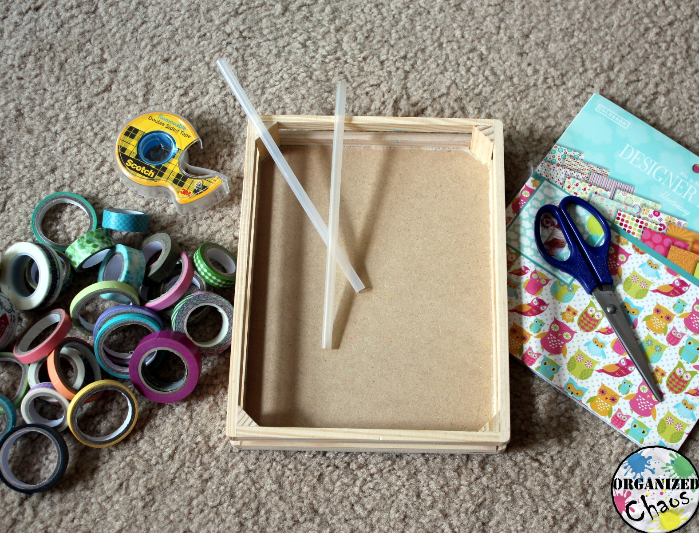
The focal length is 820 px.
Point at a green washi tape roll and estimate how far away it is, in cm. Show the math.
Pixel: (94, 294)
Edge pixels: (70, 317), (127, 284)
Size in the image = sqrt((127 - 70)**2 + (317 - 284)**2) = 66 px
Physical size ~ 4.9 cm
Distance from the camera = focal length * physical size / size in the image = 820 * 4.9 / 66 = 60.9 cm
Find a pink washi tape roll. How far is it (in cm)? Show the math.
Pixel: (148, 373)
Edge pixels: (142, 394), (188, 338)
Size in the image = sqrt((188 - 142)**2 + (394 - 338)**2) = 72 px
Physical size ~ 5.3 cm
Distance from the camera = focal length * physical size / size in the image = 820 * 5.3 / 72 = 60.4 cm
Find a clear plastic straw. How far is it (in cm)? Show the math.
Pixel: (333, 215)
Edge pixels: (325, 348), (341, 81)
Size in the image = sqrt((341 - 325)**2 + (348 - 81)**2) = 267 px
Physical size ~ 19.8 cm
Distance from the camera = focal length * physical size / size in the image = 820 * 19.8 / 267 = 60.8 cm
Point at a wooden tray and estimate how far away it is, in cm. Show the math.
Pixel: (402, 308)
Edge pixels: (352, 448), (397, 118)
Size in the image = sqrt((397 - 352)**2 + (448 - 118)**2) = 333 px
Physical size ~ 24.5 cm
Distance from the camera = focal length * physical size / size in the image = 820 * 24.5 / 333 = 60.3 cm
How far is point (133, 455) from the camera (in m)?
0.605
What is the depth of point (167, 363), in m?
0.629
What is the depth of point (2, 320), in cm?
61.1
